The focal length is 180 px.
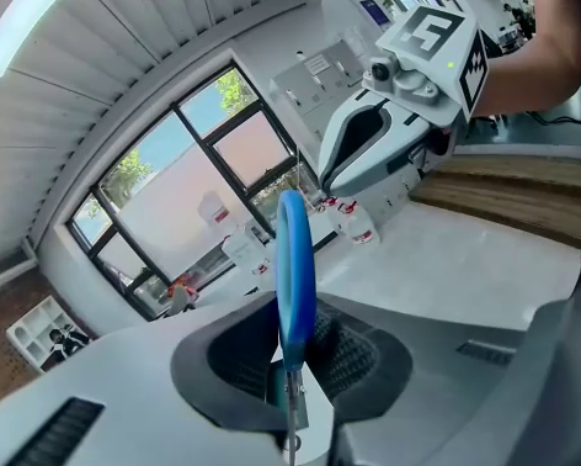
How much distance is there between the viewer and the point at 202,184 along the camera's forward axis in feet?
8.577

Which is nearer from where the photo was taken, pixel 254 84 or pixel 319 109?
pixel 319 109

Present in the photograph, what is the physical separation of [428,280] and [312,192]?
6.614 feet

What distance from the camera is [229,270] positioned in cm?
308.5

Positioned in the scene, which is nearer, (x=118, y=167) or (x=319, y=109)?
(x=319, y=109)

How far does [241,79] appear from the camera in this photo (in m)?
2.176

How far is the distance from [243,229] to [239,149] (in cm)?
125.8

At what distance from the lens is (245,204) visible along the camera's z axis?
2765mm

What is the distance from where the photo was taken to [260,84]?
1939 mm

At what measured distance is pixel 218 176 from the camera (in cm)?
261.9

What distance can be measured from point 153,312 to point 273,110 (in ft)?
14.427

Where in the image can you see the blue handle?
(296,266)

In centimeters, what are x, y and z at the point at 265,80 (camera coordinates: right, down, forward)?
(-33.1, -197.4, 192.6)

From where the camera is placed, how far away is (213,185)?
8.695 feet

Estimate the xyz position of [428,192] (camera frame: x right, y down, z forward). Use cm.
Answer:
(174.7, -44.5, 199.9)

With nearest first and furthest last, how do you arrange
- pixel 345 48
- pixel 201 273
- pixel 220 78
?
1. pixel 345 48
2. pixel 220 78
3. pixel 201 273

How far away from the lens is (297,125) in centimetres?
195.9

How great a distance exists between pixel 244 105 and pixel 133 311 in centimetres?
425.8
